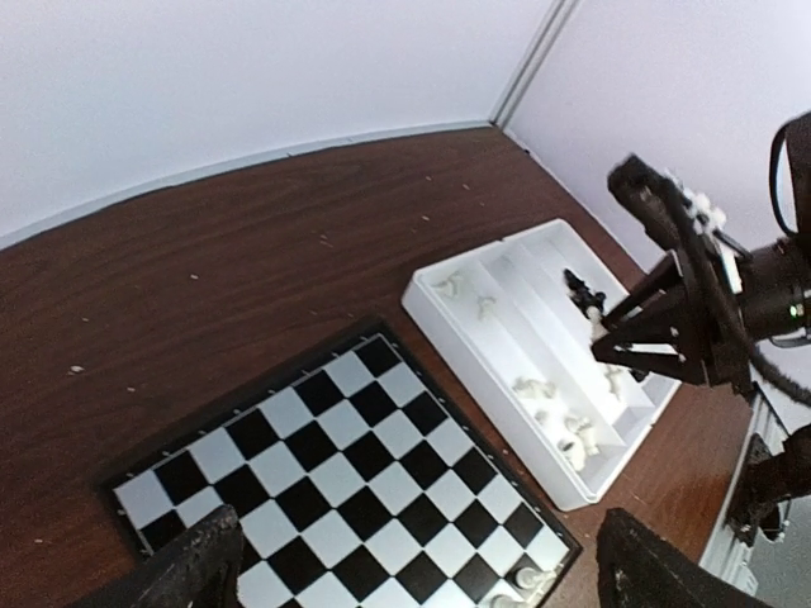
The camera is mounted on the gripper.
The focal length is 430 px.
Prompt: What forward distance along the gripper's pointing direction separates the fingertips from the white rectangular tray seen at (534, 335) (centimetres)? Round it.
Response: About 32 centimetres, forward only.

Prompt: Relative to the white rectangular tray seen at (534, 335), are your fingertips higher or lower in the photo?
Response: The fingertips are lower in the photo.

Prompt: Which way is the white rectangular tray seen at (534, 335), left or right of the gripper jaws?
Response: From what I can see, right.

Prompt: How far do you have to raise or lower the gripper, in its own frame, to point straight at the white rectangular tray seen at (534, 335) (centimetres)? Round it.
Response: It's 11 centimetres down.

